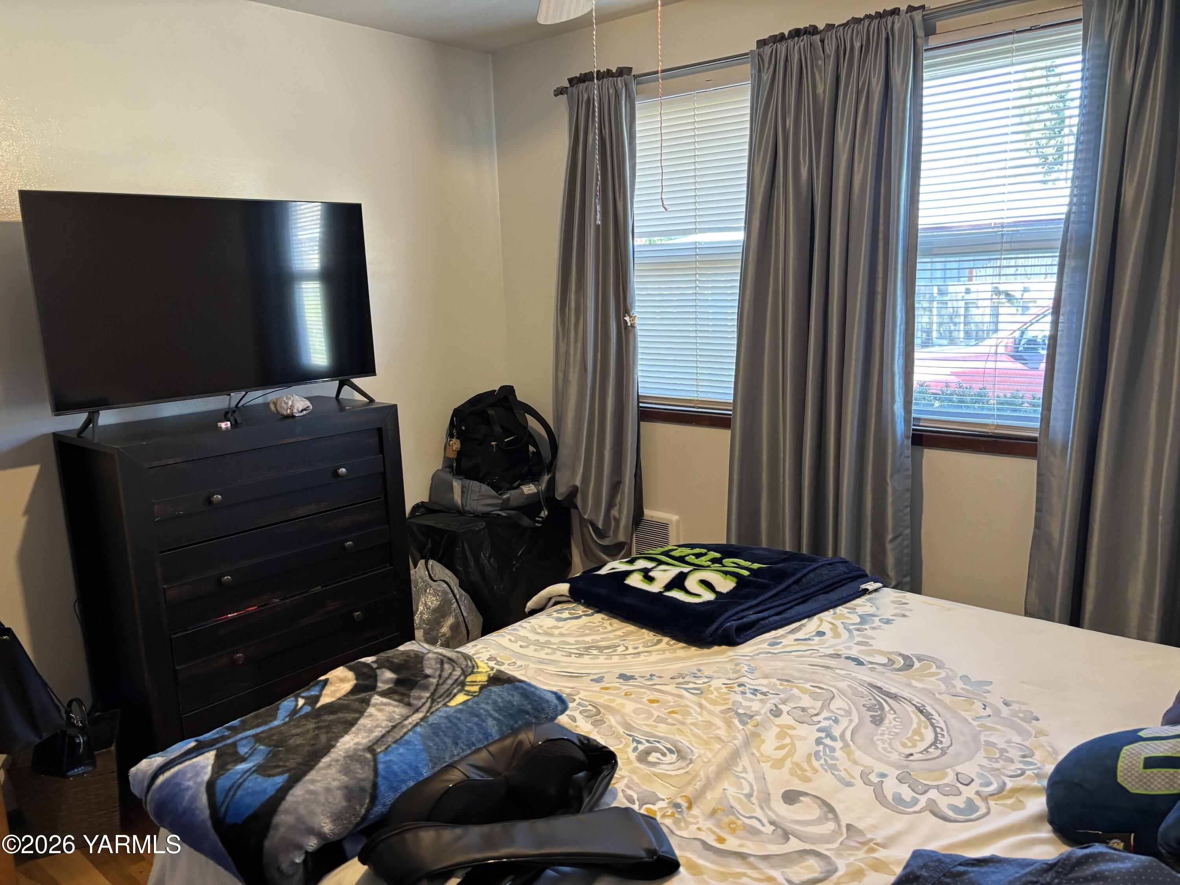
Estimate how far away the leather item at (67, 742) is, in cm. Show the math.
Opposite edges: (71, 698), (71, 777)
Physical size: about 20.5 cm
Size in pixels = 777 - 698 = 79 px
Focal length: about 890 px
Depth = focal length * physical size / size in pixels = 890 * 20.5 / 79 = 230.9 cm
